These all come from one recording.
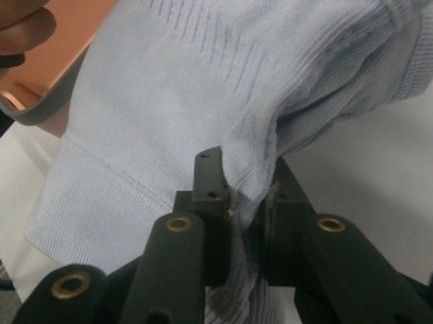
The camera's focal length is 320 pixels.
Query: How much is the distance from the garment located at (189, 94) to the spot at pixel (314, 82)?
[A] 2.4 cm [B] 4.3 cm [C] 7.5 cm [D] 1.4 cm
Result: [B] 4.3 cm
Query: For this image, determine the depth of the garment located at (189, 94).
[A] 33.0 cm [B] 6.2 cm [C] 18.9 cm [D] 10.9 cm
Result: [D] 10.9 cm
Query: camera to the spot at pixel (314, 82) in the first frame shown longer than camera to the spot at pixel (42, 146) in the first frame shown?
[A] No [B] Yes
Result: [A] No
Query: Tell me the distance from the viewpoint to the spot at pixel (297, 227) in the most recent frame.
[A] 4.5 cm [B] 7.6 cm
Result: [B] 7.6 cm
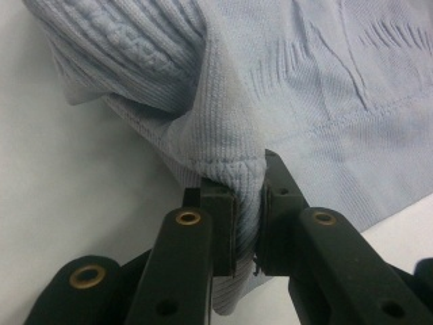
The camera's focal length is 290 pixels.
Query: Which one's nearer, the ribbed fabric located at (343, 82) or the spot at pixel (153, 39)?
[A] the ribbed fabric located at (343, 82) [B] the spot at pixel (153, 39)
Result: [B] the spot at pixel (153, 39)
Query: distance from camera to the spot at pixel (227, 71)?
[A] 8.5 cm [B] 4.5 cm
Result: [A] 8.5 cm
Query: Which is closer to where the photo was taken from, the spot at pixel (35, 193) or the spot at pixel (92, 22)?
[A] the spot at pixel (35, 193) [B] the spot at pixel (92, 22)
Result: [B] the spot at pixel (92, 22)
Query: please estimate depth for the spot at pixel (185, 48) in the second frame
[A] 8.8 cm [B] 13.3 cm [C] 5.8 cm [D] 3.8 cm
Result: [A] 8.8 cm
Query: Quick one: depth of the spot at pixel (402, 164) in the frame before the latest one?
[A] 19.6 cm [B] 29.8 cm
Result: [A] 19.6 cm
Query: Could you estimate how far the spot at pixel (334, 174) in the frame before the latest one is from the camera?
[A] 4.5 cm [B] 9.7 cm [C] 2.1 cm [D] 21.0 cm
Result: [D] 21.0 cm
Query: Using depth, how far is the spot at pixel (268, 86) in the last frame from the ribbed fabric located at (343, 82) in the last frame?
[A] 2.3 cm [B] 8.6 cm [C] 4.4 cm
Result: [C] 4.4 cm
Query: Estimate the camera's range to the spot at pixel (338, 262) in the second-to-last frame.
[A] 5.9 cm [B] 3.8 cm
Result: [A] 5.9 cm
